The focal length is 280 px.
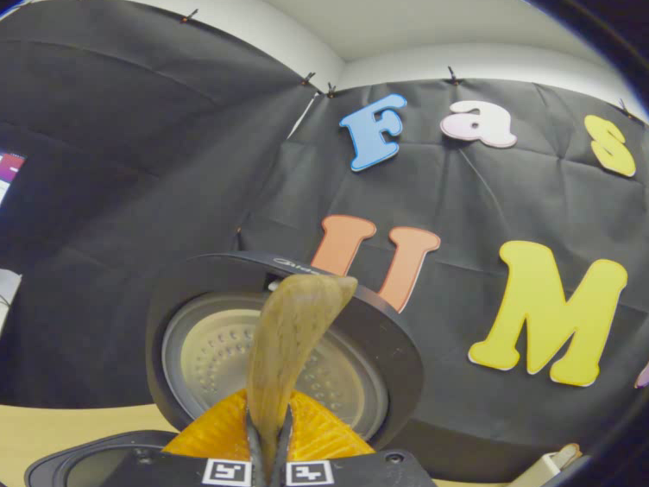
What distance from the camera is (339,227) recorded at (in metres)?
0.81

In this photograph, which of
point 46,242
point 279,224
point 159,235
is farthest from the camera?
point 279,224

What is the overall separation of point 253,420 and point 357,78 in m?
2.35

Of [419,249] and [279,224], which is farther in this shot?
[279,224]

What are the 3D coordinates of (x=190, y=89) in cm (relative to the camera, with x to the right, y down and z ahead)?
(-39.9, -61.1, 74.8)

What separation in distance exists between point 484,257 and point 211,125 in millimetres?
905

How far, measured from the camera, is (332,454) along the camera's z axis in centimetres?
7.0

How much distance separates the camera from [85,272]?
58.5cm

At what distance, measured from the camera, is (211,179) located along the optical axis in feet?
2.83

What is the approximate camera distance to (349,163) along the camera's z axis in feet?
3.03

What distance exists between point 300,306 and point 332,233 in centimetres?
72.0

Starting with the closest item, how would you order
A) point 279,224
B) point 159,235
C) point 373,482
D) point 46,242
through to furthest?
point 373,482, point 46,242, point 159,235, point 279,224

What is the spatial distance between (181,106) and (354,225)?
0.69 metres

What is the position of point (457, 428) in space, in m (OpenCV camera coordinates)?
(0.305, 0.399, 0.416)

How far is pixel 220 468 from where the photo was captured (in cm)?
5.2

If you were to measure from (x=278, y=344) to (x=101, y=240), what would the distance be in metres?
0.81

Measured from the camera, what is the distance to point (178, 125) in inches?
29.43

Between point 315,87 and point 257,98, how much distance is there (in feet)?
1.15

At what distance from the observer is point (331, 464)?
0.196 ft

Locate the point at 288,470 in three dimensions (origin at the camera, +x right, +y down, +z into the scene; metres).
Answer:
(-0.006, 0.073, 0.056)

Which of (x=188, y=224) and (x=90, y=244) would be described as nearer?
(x=90, y=244)

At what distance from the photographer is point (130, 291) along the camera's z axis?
0.69 meters

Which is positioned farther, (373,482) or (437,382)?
(437,382)
